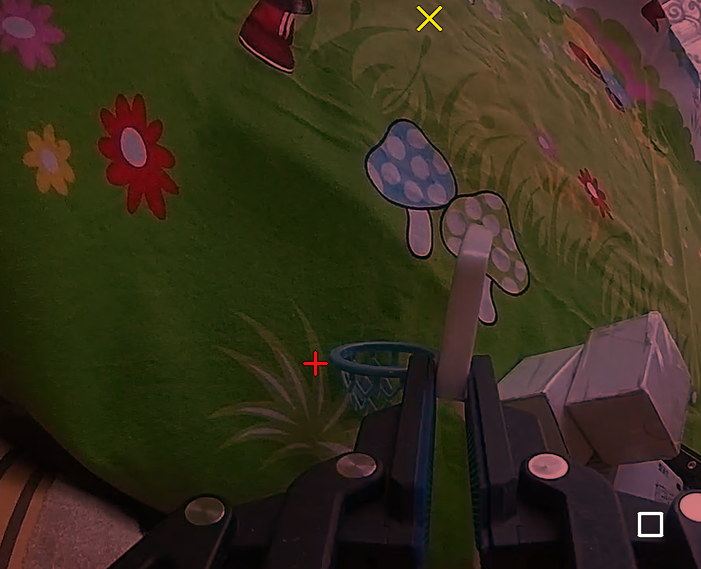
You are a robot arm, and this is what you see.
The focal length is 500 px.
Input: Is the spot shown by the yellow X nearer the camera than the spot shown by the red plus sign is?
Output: no
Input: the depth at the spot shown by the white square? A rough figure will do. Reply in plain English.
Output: Somewhere near 63 millimetres.
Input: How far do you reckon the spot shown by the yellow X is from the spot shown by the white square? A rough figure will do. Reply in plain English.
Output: Around 270 millimetres.
